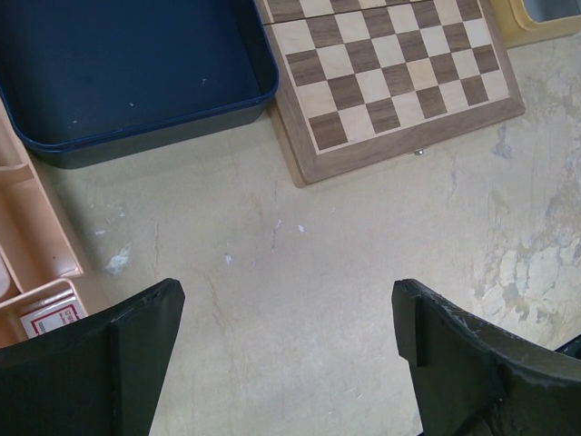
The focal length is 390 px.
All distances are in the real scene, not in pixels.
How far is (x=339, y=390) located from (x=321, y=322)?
0.065 metres

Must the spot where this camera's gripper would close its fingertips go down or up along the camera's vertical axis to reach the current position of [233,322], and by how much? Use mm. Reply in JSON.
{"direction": "down", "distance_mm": 63}

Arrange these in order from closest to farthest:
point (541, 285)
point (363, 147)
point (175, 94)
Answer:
1. point (175, 94)
2. point (363, 147)
3. point (541, 285)

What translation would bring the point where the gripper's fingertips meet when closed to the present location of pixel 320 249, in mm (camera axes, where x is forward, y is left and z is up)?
(216, -28, -3)

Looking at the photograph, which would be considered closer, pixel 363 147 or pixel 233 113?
pixel 233 113

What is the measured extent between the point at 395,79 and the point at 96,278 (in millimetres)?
318

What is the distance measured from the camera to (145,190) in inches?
12.69

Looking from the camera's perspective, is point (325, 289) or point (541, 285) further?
point (541, 285)

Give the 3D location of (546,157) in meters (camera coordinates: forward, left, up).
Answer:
(0.468, -0.321, 0.076)

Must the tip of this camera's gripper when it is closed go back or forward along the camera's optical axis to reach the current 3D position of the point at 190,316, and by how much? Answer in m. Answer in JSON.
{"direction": "forward", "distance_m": 0.175}

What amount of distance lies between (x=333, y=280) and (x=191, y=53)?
239 mm

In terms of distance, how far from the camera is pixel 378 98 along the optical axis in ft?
1.212

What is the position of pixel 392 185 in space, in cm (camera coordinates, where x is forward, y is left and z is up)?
(39.4, -10.5, 3.3)

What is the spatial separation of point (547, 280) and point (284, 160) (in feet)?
1.153

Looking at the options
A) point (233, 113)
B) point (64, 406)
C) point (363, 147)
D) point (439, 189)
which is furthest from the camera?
point (439, 189)

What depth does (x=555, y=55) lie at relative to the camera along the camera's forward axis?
19.33 inches

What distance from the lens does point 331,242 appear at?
1.208 feet

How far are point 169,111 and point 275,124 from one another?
0.091 metres

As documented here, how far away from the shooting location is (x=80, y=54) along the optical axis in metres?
0.317

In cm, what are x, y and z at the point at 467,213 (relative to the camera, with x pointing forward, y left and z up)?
(42.1, -19.7, 0.6)

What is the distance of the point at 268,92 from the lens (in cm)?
33.6

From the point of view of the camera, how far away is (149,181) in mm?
324

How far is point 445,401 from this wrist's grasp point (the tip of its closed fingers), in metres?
0.067

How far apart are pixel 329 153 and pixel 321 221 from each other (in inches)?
2.52

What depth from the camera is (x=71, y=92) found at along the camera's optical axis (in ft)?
1.023

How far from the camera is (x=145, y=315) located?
11.4 cm

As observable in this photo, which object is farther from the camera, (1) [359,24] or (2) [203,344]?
(1) [359,24]
